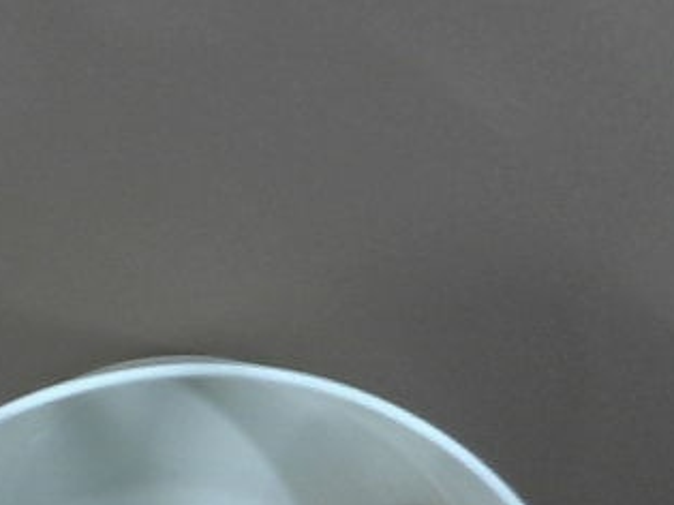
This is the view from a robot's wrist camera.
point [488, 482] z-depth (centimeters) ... 15.4
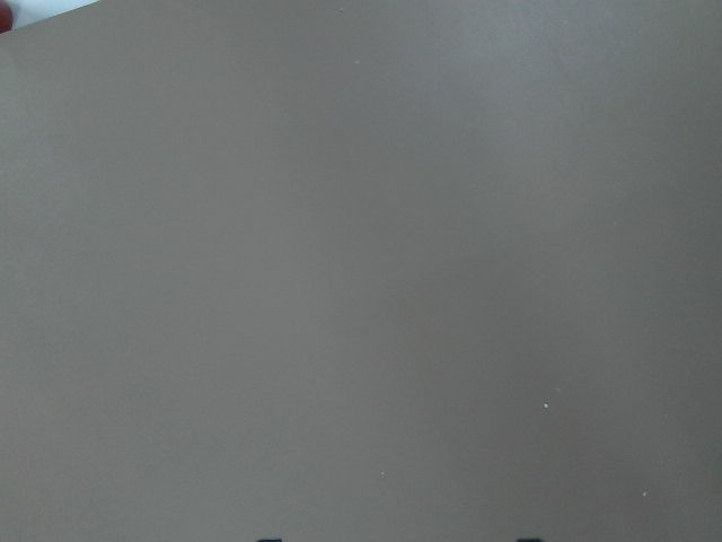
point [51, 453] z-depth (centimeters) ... 39.9
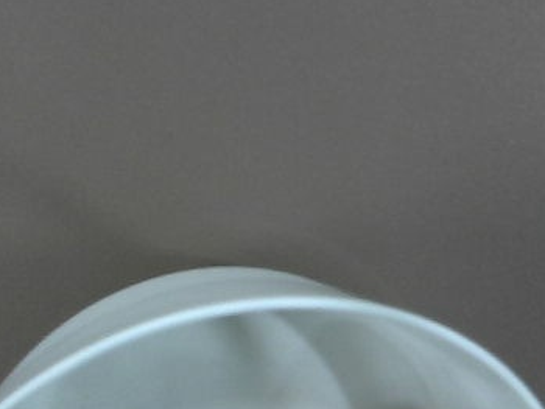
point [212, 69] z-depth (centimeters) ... 15.2
